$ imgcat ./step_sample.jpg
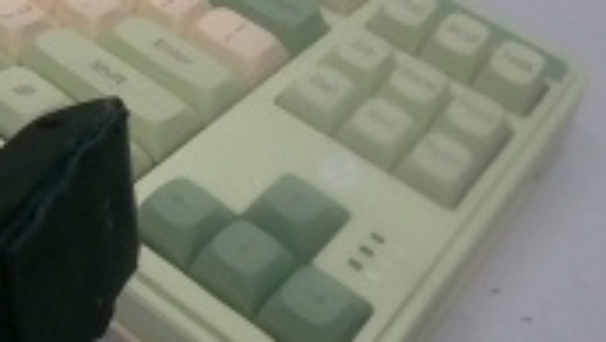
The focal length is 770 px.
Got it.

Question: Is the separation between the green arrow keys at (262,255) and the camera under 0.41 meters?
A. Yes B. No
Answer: A. Yes

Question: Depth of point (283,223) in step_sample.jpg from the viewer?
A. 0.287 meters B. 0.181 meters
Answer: B. 0.181 meters

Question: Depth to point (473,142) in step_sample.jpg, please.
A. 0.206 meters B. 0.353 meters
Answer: A. 0.206 meters

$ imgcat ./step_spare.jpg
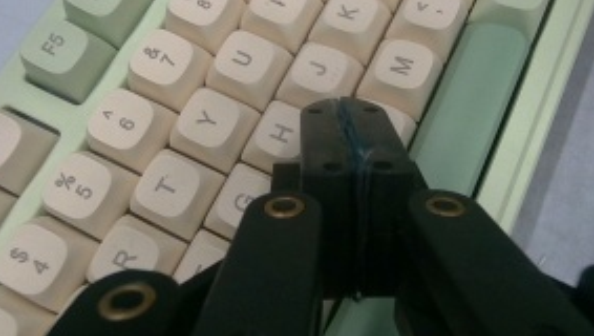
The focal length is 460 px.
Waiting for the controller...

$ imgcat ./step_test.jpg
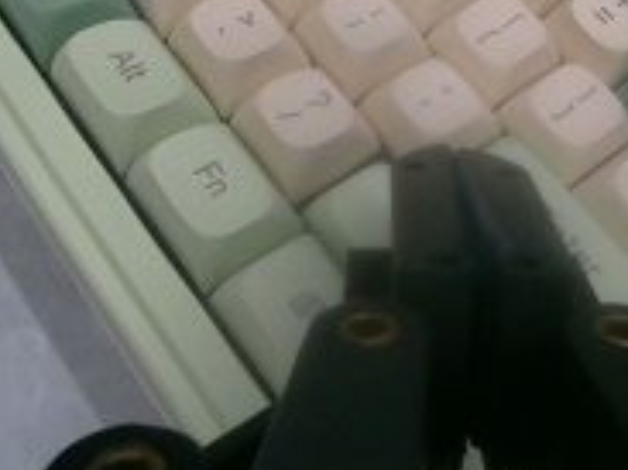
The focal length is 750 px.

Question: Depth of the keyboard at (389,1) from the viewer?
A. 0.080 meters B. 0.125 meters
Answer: B. 0.125 meters

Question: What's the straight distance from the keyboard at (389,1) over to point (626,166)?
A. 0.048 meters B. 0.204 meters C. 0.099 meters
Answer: A. 0.048 meters

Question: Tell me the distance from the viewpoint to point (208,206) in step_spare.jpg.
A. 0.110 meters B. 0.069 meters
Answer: A. 0.110 meters

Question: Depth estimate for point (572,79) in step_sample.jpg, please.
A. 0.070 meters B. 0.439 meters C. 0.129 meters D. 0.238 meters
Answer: D. 0.238 meters

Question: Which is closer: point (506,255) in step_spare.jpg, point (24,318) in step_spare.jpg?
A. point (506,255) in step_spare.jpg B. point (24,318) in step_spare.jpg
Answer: A. point (506,255) in step_spare.jpg

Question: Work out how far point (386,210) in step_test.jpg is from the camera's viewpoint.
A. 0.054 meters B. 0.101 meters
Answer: B. 0.101 meters

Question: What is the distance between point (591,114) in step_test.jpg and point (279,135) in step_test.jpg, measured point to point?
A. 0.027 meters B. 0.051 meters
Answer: B. 0.051 meters

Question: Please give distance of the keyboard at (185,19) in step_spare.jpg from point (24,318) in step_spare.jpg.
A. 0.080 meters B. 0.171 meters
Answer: A. 0.080 meters

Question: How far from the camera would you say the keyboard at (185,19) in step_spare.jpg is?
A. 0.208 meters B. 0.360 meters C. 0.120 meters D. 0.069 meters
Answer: C. 0.120 meters

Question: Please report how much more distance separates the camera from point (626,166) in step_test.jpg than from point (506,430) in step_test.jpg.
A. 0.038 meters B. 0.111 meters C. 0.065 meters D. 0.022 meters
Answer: A. 0.038 meters

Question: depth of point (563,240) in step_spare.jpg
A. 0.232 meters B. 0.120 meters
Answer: B. 0.120 meters

